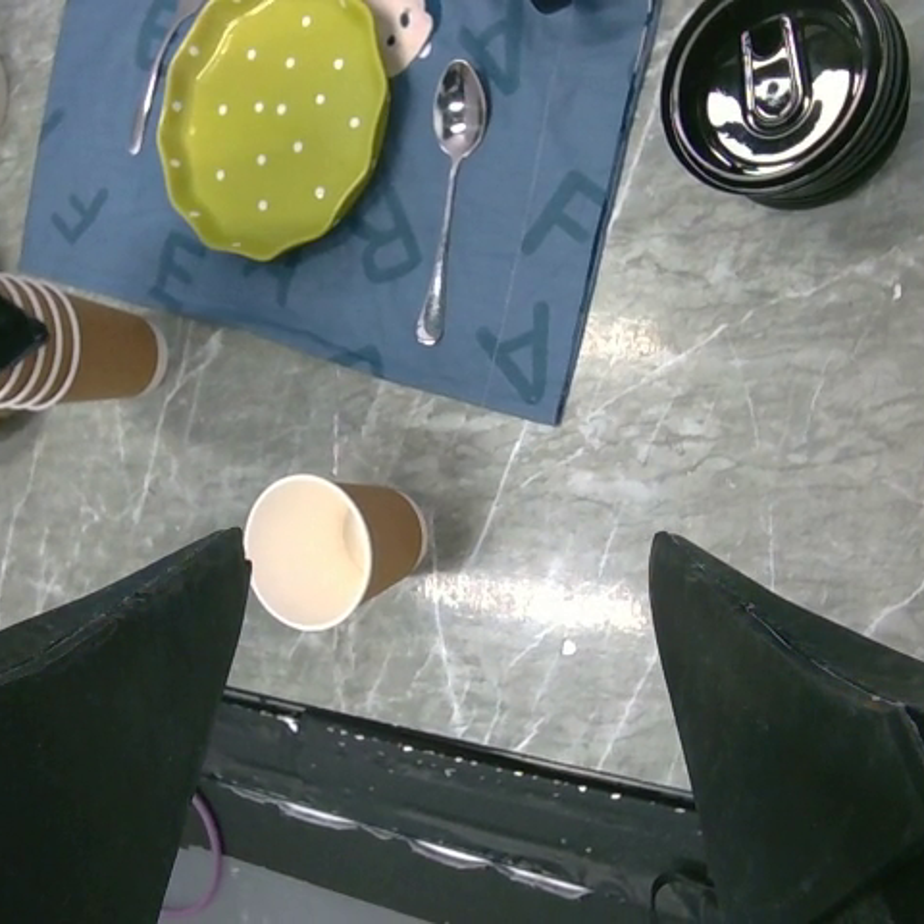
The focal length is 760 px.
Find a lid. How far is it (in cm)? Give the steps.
Position in the image: (770, 81)
Opposite edges: (665, 95), (874, 95)
Size in the image = 874 - 665 = 209 px
Physical size: about 8.4 cm
Distance from the camera = focal length * physical size / size in the image = 760 * 8.4 / 209 = 30.5 cm
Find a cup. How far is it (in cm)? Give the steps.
Position in the image: (330, 543)
Opposite edges: (284, 478), (369, 597)
Size in the image = sqrt((369 - 284)^2 + (597 - 478)^2) = 146 px
Physical size: about 8.5 cm
Distance from the camera = focal length * physical size / size in the image = 760 * 8.5 / 146 = 44.2 cm
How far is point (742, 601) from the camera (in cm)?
10.6
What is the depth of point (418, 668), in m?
0.505
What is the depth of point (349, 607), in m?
0.416
